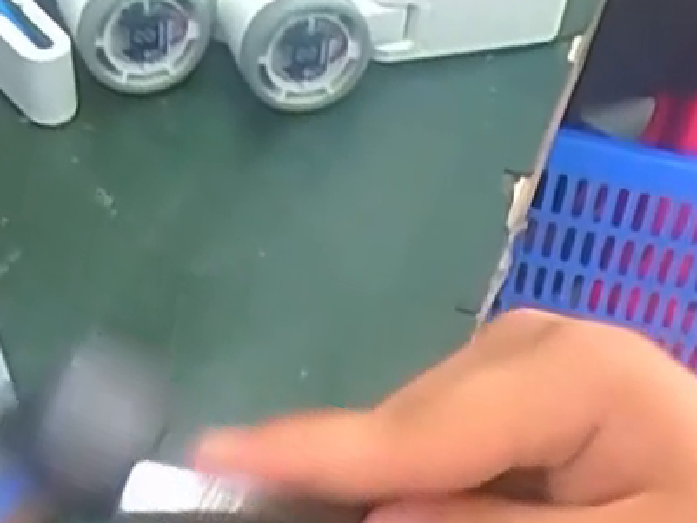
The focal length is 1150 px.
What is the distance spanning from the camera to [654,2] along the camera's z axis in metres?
0.99

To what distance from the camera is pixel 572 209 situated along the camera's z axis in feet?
3.62

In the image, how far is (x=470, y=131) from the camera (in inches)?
20.67

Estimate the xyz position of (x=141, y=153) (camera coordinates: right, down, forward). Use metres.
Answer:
(-0.089, -0.046, 0.497)

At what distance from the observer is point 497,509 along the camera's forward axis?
260 millimetres

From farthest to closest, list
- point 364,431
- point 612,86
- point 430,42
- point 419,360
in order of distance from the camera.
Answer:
point 612,86, point 430,42, point 419,360, point 364,431

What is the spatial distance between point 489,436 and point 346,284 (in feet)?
0.66

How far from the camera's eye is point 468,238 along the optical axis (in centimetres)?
48.0

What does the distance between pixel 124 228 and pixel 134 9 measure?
0.10m

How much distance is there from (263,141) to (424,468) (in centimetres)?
27.3

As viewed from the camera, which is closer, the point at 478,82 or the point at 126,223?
the point at 126,223

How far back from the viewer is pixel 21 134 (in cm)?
50.4

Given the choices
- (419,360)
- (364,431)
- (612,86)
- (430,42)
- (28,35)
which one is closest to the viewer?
(364,431)

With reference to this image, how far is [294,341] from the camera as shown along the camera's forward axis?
0.42 meters

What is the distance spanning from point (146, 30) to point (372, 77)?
0.10 metres

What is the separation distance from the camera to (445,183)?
19.71 inches

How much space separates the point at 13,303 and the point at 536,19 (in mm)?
280

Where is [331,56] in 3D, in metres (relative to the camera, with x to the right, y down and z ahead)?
(-0.008, -0.091, 0.514)

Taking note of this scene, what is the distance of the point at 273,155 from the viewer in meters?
0.49

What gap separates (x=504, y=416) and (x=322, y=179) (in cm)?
24.4

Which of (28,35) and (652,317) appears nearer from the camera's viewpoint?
(28,35)

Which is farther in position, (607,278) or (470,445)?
(607,278)

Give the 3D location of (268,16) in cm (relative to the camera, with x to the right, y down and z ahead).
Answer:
(-3.4, -10.3, 48.9)
